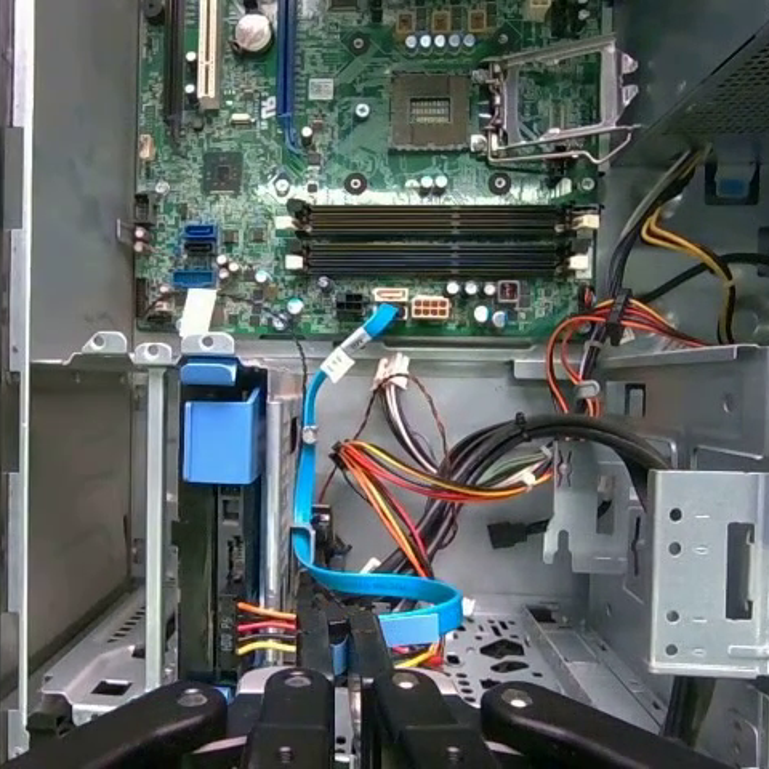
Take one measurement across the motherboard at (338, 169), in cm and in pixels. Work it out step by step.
Real size ≈ 24.7 cm
Edges: (136, 169), (598, 169)
Size in the image = 598 - 136 = 462 px
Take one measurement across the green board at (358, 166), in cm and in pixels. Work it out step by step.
Real size ≈ 24.5 cm
Edges: (136, 164), (594, 170)
Size in the image = sqrt((594 - 136)^2 + (170 - 164)^2) = 458 px
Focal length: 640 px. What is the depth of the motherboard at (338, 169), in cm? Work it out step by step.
Distance from the camera = focal length * real size / size in the image = 640 * 24.7 / 462 = 34.2 cm
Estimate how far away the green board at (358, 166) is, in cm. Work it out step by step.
Distance from the camera = focal length * real size / size in the image = 640 * 24.5 / 458 = 34.2 cm
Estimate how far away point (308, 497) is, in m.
0.280
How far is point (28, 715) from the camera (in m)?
0.199
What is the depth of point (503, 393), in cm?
34.4
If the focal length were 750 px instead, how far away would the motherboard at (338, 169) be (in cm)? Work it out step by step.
Distance from the camera = focal length * real size / size in the image = 750 * 24.7 / 462 = 40.1 cm
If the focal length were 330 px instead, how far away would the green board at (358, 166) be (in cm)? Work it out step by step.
Distance from the camera = focal length * real size / size in the image = 330 * 24.5 / 458 = 17.7 cm
